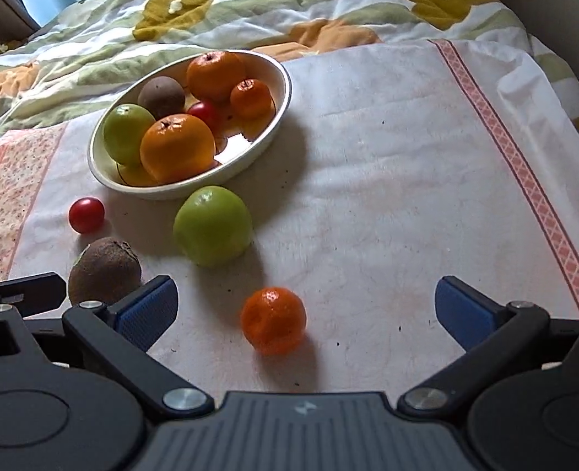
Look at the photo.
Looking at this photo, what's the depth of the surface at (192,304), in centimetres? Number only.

27.7

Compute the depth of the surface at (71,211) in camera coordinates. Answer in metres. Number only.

0.323

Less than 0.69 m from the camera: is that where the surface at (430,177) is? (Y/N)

Y

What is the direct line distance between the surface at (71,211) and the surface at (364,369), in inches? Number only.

10.6

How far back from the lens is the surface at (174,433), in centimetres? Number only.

5.3

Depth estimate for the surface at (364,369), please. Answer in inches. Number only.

9.0

